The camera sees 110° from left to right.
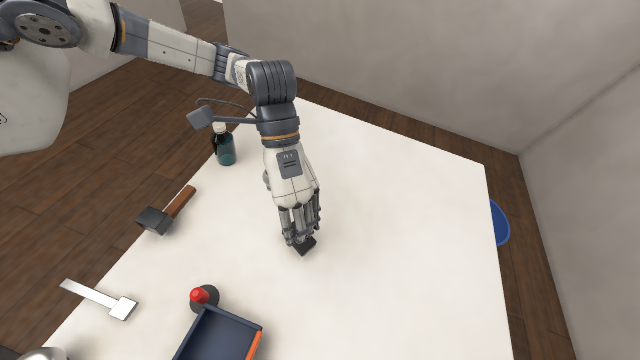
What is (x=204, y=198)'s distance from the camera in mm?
561

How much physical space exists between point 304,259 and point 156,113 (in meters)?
1.83

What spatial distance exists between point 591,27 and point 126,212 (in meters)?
2.99

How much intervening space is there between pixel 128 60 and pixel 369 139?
2398mm

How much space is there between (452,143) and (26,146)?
247.9 cm

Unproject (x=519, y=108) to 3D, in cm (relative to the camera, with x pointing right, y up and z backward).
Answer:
(165.1, 59.2, -188.2)

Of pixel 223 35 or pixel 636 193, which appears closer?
pixel 636 193

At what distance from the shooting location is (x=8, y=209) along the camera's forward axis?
1.18 metres

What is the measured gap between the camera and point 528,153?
2074 millimetres

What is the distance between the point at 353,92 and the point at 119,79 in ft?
6.59

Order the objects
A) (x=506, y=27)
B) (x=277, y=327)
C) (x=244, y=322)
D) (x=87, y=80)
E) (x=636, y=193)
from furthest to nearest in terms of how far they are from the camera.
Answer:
(x=87, y=80)
(x=506, y=27)
(x=636, y=193)
(x=277, y=327)
(x=244, y=322)

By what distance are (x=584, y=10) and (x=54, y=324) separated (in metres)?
3.19

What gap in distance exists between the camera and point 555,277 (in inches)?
58.19

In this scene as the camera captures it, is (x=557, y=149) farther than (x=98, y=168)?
Yes

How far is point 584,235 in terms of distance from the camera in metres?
1.41

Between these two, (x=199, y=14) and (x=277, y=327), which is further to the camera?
(x=199, y=14)

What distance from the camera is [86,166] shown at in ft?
4.54

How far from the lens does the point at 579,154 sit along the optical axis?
1.62 meters

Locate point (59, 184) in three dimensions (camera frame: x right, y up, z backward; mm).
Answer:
(-1481, -26, -1293)

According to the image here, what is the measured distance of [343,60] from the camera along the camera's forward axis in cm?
205.0

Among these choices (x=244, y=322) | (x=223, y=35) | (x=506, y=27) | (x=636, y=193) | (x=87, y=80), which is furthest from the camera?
(x=223, y=35)

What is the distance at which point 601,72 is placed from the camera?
1555 mm

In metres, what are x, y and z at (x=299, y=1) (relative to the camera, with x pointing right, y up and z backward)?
(-0.164, 1.426, -1.817)
